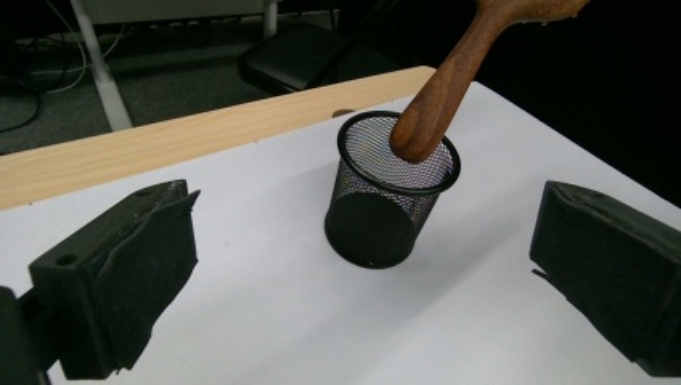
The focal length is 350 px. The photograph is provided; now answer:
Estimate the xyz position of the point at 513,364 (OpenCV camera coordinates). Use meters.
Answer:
(0.127, 0.127, 0.255)

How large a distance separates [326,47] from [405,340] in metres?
0.971

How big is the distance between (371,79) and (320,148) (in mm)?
229

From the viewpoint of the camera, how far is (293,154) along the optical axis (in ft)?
1.230

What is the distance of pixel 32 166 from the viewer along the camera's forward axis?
1.094 ft

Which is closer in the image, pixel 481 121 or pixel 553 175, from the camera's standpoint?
pixel 553 175

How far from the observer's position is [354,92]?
526 mm

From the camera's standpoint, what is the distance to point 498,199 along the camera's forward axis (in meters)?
0.378

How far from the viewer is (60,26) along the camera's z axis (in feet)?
4.839

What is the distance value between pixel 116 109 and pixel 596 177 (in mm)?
1472

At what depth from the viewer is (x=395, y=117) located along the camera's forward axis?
0.280 metres

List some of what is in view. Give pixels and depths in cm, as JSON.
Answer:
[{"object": "cup", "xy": [391, 193], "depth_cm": 22.4}, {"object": "handle", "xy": [439, 100], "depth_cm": 21.0}]

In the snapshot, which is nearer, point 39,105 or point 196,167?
point 196,167

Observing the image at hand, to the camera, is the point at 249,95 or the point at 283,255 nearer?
the point at 283,255

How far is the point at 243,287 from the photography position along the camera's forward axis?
0.860 ft

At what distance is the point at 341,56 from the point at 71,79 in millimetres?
1302

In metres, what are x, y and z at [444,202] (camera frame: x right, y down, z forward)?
(0.107, 0.010, 0.360)

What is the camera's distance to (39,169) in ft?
1.088
